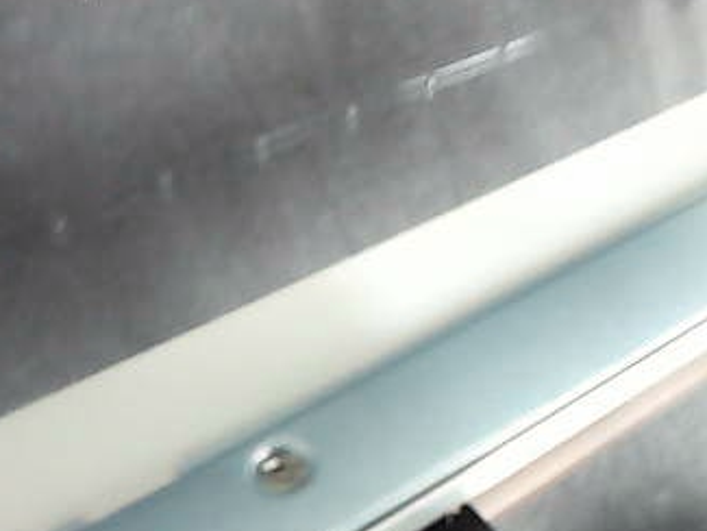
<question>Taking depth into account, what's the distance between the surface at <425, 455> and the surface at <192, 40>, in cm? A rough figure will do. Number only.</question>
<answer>12</answer>
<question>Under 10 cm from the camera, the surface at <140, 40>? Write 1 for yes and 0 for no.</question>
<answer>0</answer>
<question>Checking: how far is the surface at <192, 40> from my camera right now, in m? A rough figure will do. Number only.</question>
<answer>0.21</answer>
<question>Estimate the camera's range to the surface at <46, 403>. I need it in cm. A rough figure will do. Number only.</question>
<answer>14</answer>
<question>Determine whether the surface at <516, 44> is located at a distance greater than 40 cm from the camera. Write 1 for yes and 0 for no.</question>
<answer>0</answer>
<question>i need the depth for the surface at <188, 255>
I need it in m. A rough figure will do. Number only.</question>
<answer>0.16</answer>
